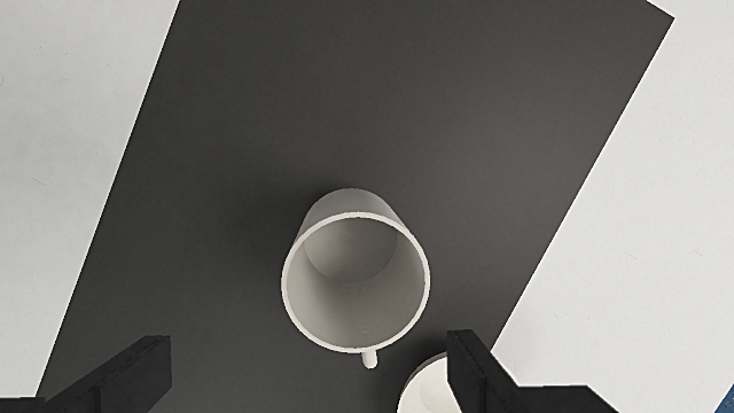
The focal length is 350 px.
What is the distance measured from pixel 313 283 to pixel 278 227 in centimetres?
6.4

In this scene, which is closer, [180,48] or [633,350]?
[180,48]

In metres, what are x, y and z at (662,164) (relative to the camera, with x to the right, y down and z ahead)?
(0.279, -0.040, 0.332)

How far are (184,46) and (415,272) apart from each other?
25.4cm

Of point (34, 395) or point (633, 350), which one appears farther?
point (633, 350)

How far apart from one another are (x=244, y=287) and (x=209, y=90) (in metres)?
0.17

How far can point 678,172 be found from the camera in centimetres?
33.5

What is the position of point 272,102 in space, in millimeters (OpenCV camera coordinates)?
(-79, -87, 295)

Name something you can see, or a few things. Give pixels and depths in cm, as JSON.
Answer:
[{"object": "mug", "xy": [354, 274], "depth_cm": 32.3}]

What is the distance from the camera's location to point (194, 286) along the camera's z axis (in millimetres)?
317

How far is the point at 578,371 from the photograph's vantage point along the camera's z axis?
14.38 inches

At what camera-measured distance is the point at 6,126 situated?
0.926ft

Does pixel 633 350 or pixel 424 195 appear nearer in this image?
pixel 424 195

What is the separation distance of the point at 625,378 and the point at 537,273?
161 mm

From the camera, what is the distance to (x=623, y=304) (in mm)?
355

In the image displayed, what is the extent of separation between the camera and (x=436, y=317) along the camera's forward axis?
0.34m

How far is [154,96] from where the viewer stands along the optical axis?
28.7 centimetres

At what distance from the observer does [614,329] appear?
360mm
